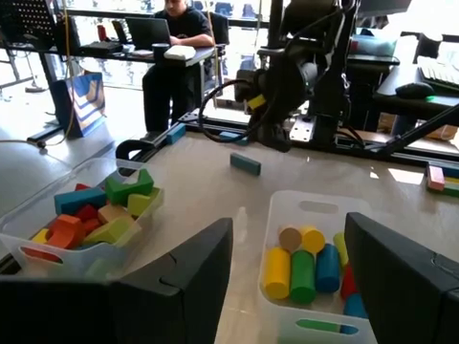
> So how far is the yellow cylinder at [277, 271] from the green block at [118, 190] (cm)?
about 24.1cm
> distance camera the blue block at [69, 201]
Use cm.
about 41.3cm
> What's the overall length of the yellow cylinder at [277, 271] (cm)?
about 6.3cm
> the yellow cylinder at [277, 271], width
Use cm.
about 3.3cm
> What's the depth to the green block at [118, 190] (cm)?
about 42.6cm
